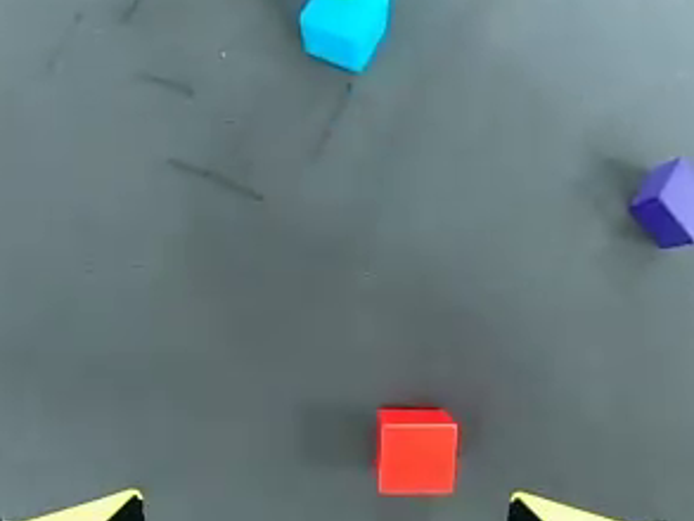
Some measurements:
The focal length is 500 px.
What distance is the spot at pixel x=543, y=489 from the camera at? Tell me briefly.
The depth of the spot at pixel x=543, y=489 is 20.8 cm.
What distance is the spot at pixel x=79, y=5 from the camera at? Tell me briefly.
The depth of the spot at pixel x=79, y=5 is 23.2 cm.
What distance is the spot at pixel x=325, y=299 from the camera at? Tell me briefly.
The depth of the spot at pixel x=325, y=299 is 21.7 cm.
What distance is the spot at pixel x=181, y=427 from the camera at? Tell me briefly.
The depth of the spot at pixel x=181, y=427 is 21.1 cm.
What distance is the spot at pixel x=65, y=8 from the camera at? Tell me briefly.
The depth of the spot at pixel x=65, y=8 is 23.2 cm.
What distance is the spot at pixel x=264, y=216 from the camera at? Tell me briefly.
The depth of the spot at pixel x=264, y=216 is 22.0 cm.
Estimate the camera's range to the spot at pixel x=155, y=242. Tell me briefly.
The camera sees the spot at pixel x=155, y=242 at a depth of 21.9 cm.
